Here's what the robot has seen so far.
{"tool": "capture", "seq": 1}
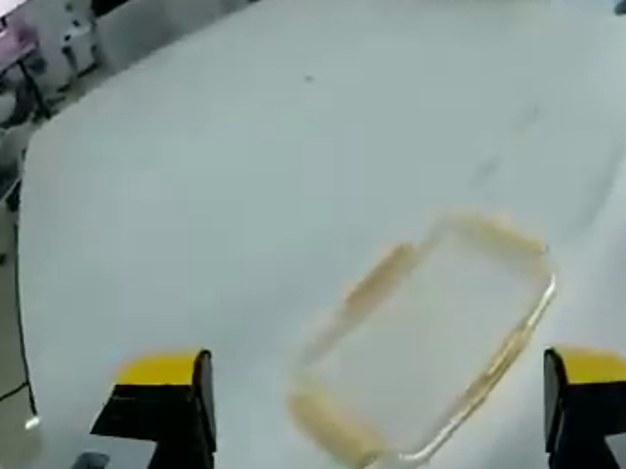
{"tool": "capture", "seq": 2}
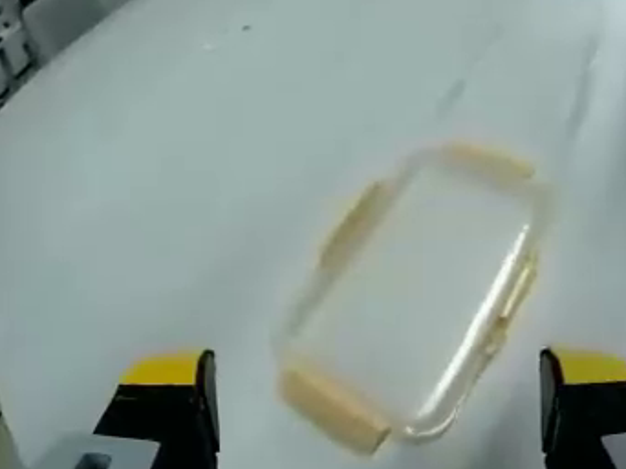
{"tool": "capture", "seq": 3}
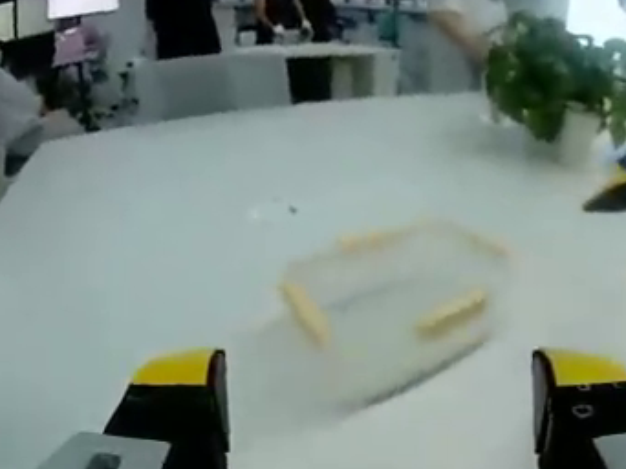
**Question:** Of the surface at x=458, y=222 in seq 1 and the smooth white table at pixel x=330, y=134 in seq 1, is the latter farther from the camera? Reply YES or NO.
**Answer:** YES

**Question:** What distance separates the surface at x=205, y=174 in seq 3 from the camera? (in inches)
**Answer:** about 25.5 inches

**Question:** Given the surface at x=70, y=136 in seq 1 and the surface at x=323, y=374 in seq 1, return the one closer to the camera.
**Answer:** the surface at x=323, y=374 in seq 1

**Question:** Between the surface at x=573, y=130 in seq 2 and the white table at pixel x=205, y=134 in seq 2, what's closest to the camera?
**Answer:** the surface at x=573, y=130 in seq 2

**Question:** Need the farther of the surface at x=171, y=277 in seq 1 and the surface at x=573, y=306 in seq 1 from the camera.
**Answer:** the surface at x=171, y=277 in seq 1

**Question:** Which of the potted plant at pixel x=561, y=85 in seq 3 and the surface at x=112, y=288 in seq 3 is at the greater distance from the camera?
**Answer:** the potted plant at pixel x=561, y=85 in seq 3

